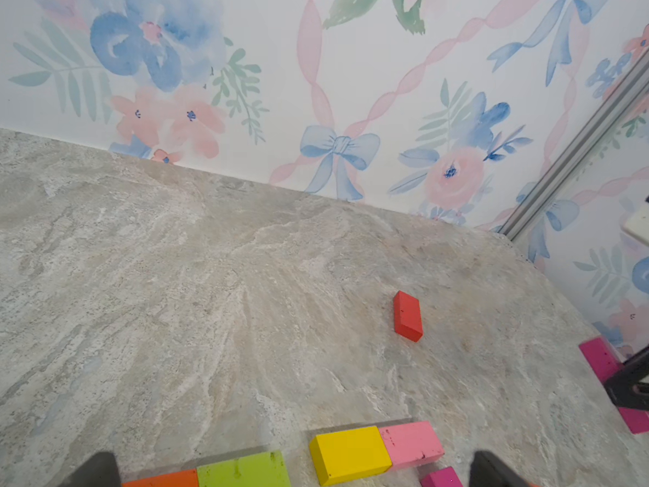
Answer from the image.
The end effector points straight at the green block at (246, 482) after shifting 3.1cm left and 13.5cm down.
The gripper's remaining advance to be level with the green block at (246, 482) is 8.4cm.
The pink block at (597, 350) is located 27.1cm from the end effector's fingertips.
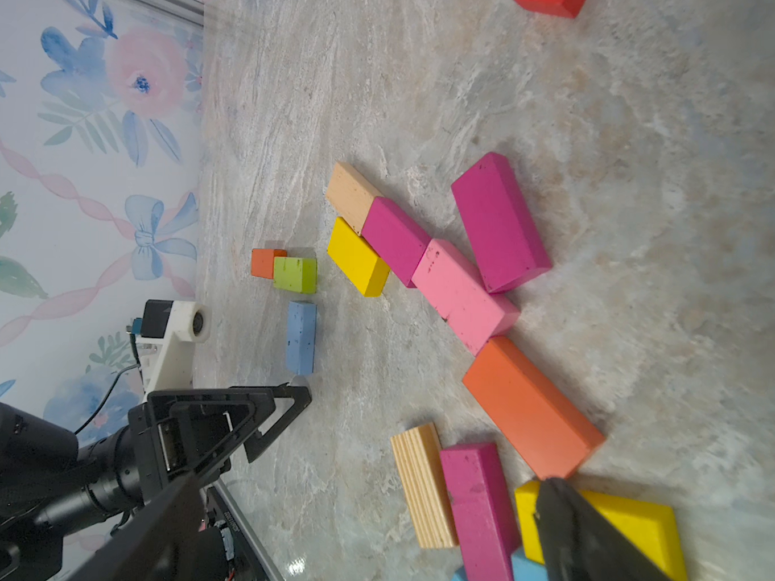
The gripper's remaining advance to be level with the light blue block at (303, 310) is 23.3cm.
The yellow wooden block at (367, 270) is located 18.7cm from the end effector's fingertips.
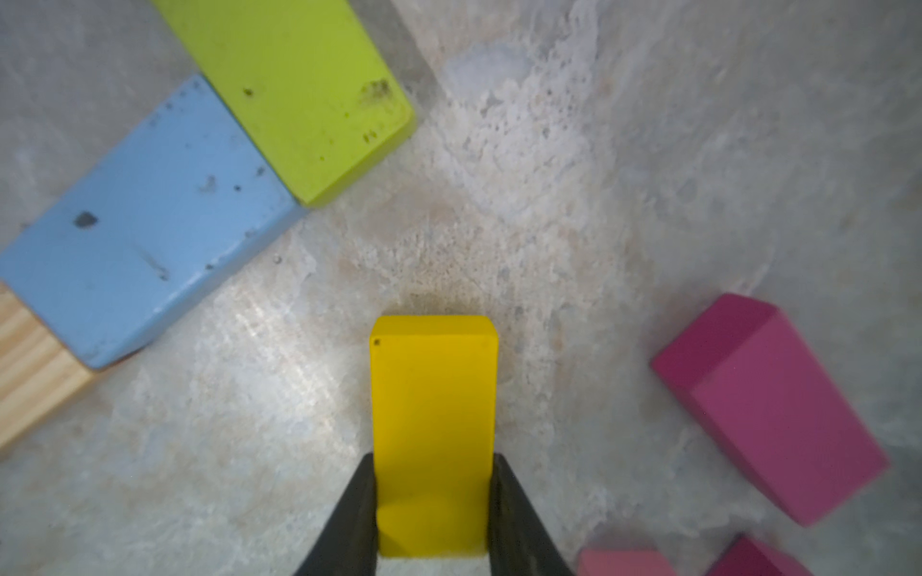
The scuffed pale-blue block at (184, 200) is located 9.1cm from the end effector's fingertips.
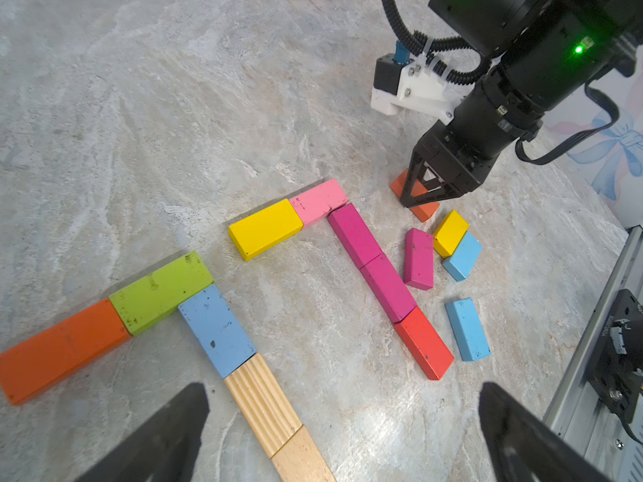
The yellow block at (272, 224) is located 17.7cm from the end effector's fingertips.
